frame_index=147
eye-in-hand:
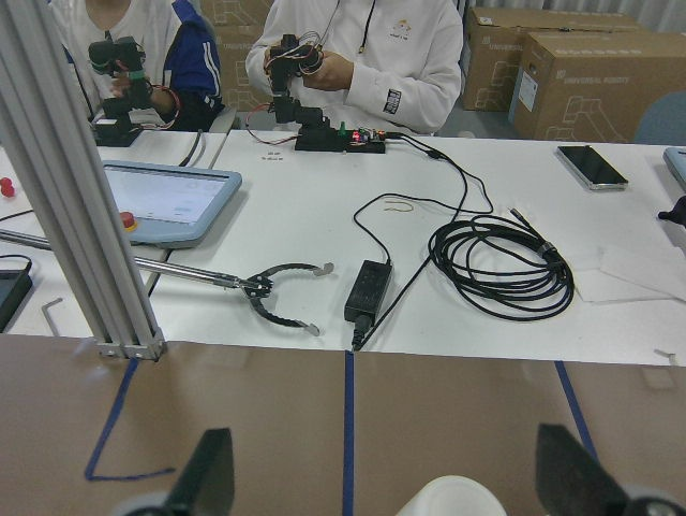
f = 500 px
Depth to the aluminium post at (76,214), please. 427 millimetres
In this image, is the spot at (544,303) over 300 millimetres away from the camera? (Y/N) Y
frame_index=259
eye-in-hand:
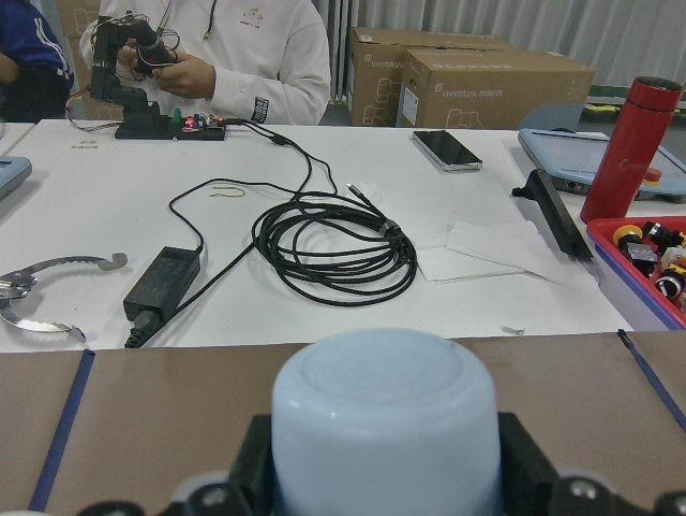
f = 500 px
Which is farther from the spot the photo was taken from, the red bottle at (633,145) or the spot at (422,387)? the red bottle at (633,145)
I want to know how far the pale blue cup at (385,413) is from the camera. 116 millimetres
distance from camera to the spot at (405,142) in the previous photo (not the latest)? 1115 millimetres
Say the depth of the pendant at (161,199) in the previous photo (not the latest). 881 millimetres
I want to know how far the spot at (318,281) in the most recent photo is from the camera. 619 millimetres
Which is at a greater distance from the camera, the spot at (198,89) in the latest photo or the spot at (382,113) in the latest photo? the spot at (382,113) in the latest photo
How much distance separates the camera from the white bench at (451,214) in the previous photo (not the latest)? 910 millimetres
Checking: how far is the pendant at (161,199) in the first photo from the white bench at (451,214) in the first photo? 521 millimetres
